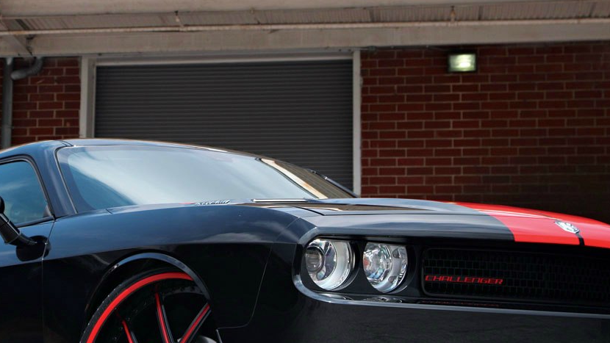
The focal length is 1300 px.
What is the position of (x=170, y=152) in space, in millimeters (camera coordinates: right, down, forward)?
(-507, -72, 4872)

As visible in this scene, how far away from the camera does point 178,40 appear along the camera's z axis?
1459 centimetres

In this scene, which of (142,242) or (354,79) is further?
(354,79)

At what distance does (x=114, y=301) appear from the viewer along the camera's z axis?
3.81 metres

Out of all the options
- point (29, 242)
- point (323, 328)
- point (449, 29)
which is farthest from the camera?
point (449, 29)

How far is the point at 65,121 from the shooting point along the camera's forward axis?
15199 mm

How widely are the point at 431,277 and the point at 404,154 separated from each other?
1147cm

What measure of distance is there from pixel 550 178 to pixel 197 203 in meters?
11.0

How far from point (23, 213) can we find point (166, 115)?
1066 cm

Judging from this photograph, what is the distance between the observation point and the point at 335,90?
15106 mm

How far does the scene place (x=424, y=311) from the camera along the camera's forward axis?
3.38 meters

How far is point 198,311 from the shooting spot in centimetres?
368

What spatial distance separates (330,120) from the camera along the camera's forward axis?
593 inches

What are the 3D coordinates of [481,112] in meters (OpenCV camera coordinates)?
(1.97, -0.67, 14.85)

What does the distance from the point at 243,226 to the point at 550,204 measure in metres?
11.5

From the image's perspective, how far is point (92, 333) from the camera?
3.86 m

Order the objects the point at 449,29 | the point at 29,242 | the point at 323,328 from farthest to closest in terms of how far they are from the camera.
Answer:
1. the point at 449,29
2. the point at 29,242
3. the point at 323,328

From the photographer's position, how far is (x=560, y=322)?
3.53m

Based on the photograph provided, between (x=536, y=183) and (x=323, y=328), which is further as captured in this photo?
(x=536, y=183)

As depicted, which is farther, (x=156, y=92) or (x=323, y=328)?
(x=156, y=92)

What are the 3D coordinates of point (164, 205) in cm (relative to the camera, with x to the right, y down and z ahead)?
(-45, 11, 416)

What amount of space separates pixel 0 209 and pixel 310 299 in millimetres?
1377

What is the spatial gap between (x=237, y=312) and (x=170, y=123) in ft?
39.1
